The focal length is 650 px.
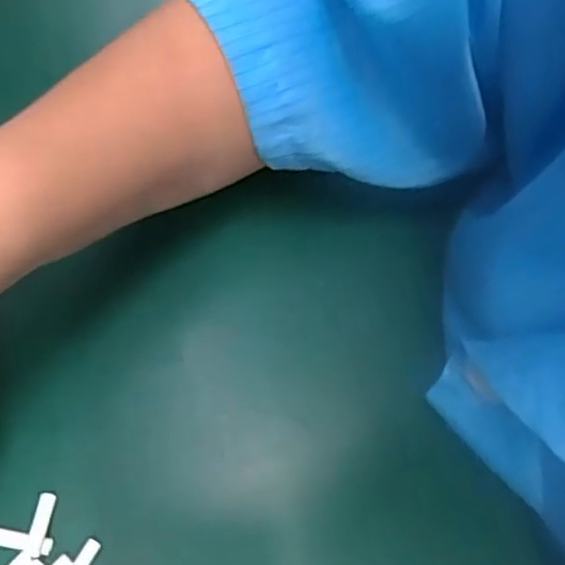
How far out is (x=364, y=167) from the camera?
27.0cm

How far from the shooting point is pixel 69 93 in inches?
8.68

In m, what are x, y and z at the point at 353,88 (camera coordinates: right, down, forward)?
(0.024, -0.069, 0.247)

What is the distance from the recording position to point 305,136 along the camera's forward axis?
10.13 inches

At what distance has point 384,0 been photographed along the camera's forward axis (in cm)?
23.3

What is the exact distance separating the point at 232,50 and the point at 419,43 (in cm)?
6.3

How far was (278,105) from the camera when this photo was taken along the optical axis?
24.8 centimetres

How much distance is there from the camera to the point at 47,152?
0.198 meters

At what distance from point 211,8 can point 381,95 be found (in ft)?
0.224

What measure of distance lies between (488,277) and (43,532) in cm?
17.9

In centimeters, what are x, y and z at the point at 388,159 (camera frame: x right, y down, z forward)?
(4.0, -4.7, 26.7)

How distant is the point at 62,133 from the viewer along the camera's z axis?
205 millimetres

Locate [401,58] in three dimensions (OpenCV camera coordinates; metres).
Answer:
(0.039, -0.076, 0.240)

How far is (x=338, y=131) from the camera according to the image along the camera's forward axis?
0.257 metres

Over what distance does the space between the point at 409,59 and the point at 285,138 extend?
1.98 inches

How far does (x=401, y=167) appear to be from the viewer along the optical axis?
272 mm
